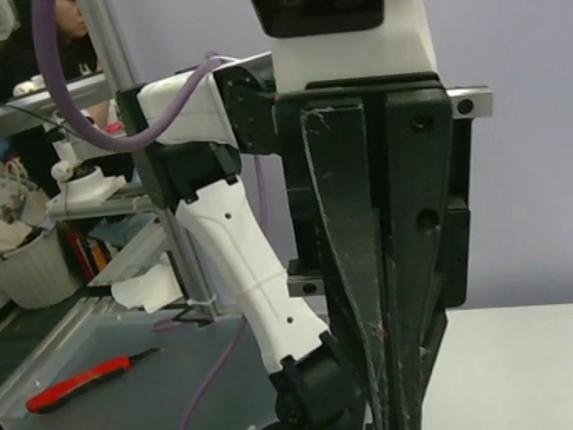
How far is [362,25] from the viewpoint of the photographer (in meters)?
0.170

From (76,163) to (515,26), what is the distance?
0.846 metres

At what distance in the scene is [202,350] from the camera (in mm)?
705

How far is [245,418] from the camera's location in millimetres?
606

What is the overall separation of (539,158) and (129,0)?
48.1 cm

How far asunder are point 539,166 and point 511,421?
0.274 metres

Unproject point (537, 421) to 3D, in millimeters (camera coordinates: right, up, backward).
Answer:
(246, -202, -502)

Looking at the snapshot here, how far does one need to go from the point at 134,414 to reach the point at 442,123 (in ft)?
1.929

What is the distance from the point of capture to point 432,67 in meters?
0.171

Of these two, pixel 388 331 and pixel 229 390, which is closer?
pixel 388 331

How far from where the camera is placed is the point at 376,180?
0.173 metres

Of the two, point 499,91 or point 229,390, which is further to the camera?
point 229,390

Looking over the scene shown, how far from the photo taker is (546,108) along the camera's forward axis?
550 millimetres

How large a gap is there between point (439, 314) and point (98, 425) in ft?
1.865

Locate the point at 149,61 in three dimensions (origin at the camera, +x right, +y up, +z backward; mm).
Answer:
(-156, 176, -651)

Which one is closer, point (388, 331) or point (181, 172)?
point (388, 331)

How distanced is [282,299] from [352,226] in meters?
0.332

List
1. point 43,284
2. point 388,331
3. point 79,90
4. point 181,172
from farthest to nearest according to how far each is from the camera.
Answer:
1. point 43,284
2. point 79,90
3. point 181,172
4. point 388,331

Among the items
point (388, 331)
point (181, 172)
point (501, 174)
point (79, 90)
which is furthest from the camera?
point (79, 90)

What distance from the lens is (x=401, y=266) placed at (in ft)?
0.550

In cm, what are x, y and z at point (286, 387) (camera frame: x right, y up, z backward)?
(0.0, -15.2, -47.7)

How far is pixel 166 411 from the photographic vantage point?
0.634 m

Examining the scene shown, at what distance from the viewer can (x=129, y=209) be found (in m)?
1.074
